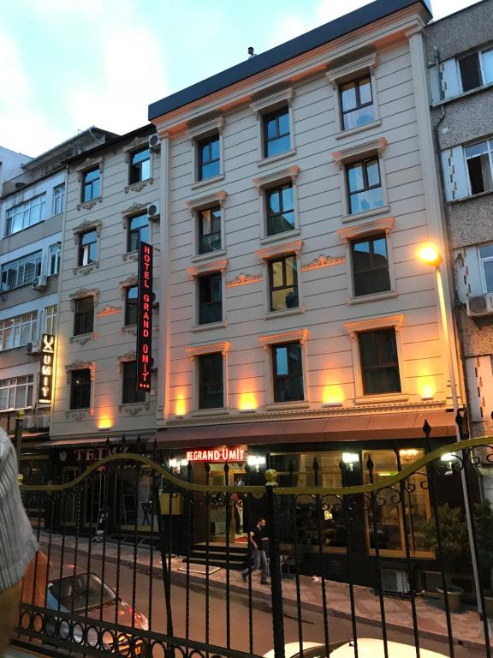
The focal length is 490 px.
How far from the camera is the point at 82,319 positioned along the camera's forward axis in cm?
2277

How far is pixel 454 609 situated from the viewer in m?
11.1

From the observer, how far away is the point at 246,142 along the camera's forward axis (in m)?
18.9

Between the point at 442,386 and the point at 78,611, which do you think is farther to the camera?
the point at 442,386

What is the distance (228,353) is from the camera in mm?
17703

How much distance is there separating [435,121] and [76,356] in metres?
17.0

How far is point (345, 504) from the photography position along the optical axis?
381 cm

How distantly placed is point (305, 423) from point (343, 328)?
3.20 m

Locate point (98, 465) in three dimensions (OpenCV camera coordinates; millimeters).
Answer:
(-1503, 1390, 5012)

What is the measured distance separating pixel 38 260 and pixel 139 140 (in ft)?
27.9

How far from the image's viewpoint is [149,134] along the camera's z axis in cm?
2195

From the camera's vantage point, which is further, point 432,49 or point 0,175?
point 0,175

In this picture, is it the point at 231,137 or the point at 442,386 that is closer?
the point at 442,386

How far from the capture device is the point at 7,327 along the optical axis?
2633 centimetres

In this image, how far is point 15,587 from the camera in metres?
1.44

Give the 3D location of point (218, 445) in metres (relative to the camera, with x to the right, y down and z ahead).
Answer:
(-0.90, 3.73, 15.85)

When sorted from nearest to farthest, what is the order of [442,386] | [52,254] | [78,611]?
1. [78,611]
2. [442,386]
3. [52,254]

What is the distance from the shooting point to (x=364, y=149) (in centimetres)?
1606

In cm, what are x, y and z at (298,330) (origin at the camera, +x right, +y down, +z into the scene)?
(171, 4, 1628)

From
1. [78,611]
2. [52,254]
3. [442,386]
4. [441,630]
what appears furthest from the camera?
[52,254]

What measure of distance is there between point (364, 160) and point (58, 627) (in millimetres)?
15578

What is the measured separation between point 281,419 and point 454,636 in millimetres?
7654

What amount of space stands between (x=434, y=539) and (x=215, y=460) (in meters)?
7.49
